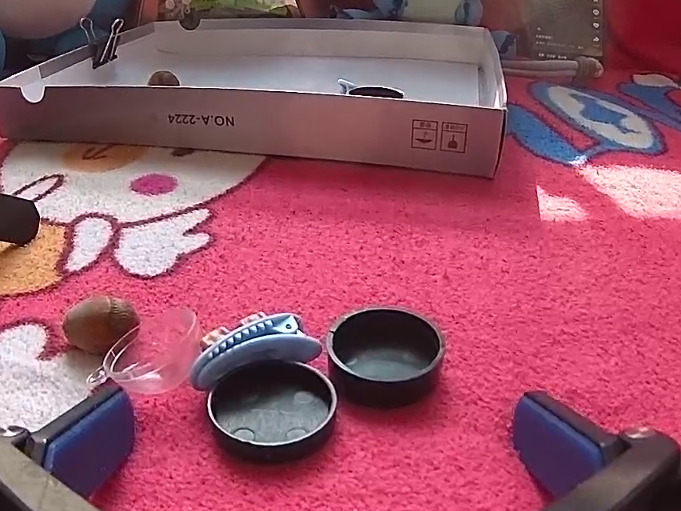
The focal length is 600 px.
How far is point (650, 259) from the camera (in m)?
0.215
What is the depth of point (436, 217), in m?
0.249
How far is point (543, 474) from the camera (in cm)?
11.9
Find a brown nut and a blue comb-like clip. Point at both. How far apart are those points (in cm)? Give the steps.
Brown nut: pixel (100, 321), depth ~ 17.2 cm
Blue comb-like clip: pixel (252, 345), depth ~ 16.2 cm
Difference in the image plane ~ 4.8 cm
Depth difference = 17.2 - 16.2 = 1.0 cm
Straight-line distance = sqrt(difference in the image plane**2 + depth difference**2) = sqrt(4.8**2 + 1.0**2) = 4.9 cm
